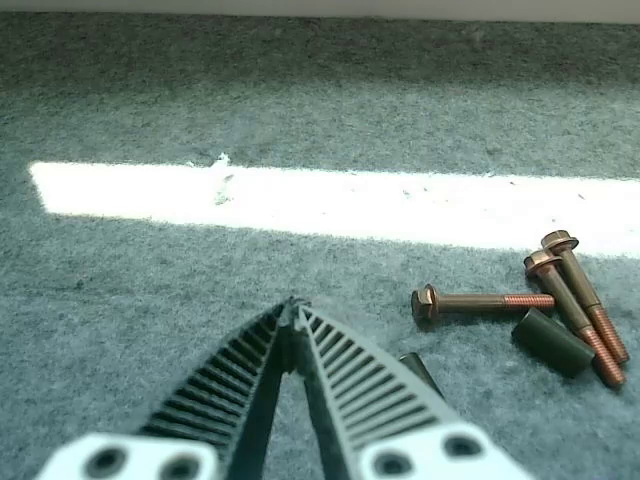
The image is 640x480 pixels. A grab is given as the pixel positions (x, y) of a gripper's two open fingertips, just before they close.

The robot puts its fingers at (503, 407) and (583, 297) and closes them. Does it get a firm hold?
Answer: No

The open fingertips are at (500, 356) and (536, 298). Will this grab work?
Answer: Yes

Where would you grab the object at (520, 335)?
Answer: [[503, 311], [599, 382]]

